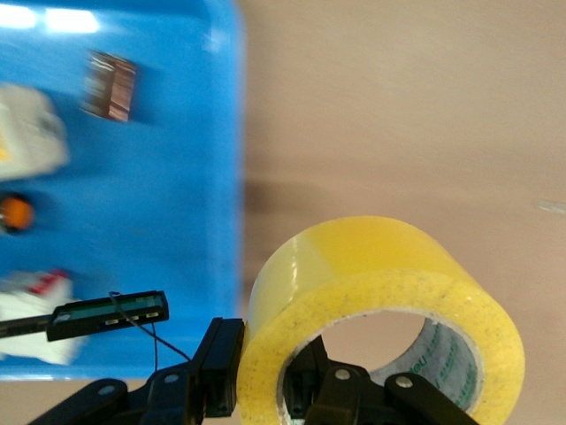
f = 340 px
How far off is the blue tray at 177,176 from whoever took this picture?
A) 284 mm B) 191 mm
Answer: A
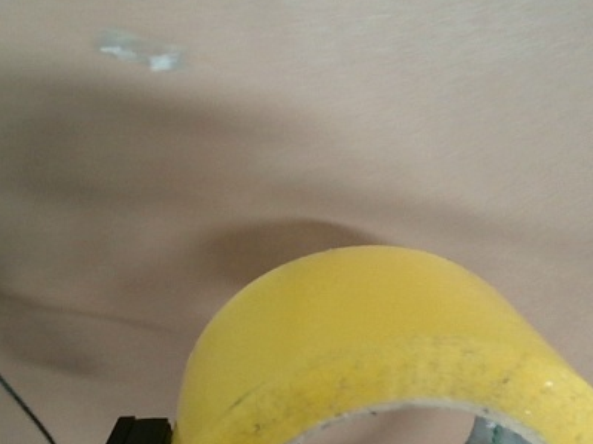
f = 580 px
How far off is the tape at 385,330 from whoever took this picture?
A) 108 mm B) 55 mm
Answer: A
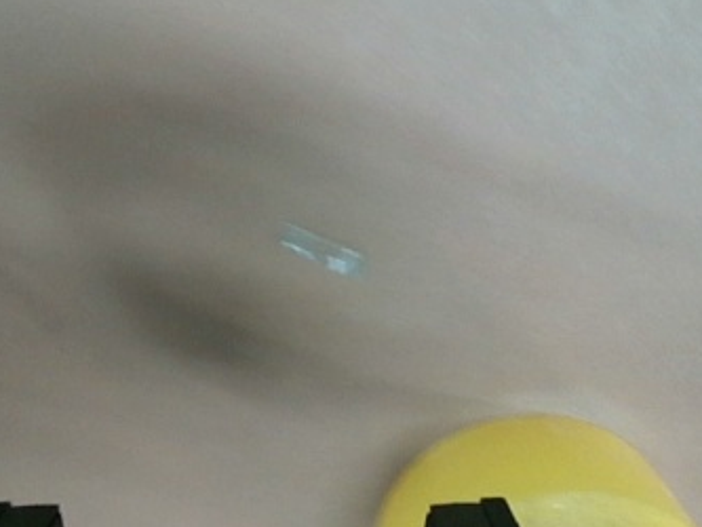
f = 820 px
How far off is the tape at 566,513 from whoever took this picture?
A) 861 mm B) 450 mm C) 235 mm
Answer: C
